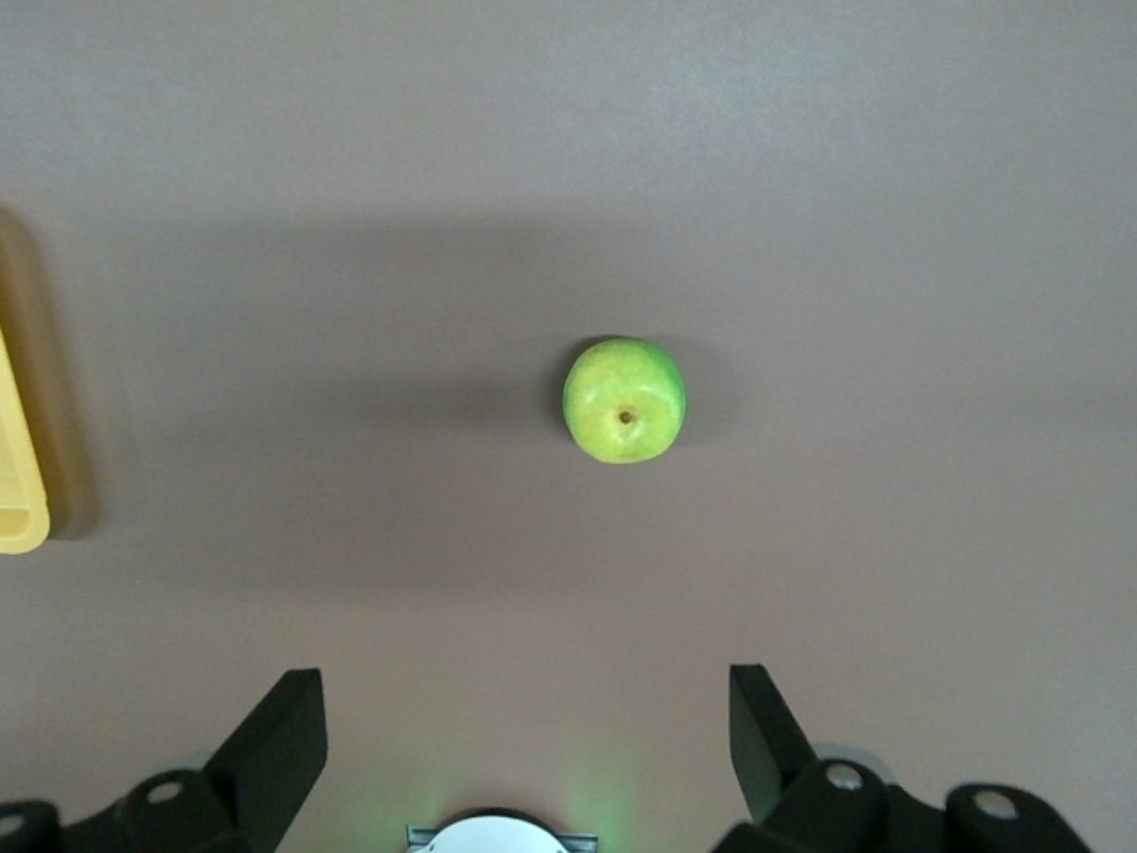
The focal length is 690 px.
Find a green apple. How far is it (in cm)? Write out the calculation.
Location: (622, 400)
Edges: (624, 338), (624, 462)
Apparent span = 462 - 338 = 124 px
True span ≈ 8.1 cm
Distance = focal length * true span / apparent span = 690 * 8.1 / 124 = 45.1 cm
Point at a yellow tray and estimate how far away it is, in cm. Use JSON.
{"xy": [20, 462], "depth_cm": 50.0}
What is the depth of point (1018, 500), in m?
0.52
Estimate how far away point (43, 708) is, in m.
0.64
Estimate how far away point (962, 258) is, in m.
0.45
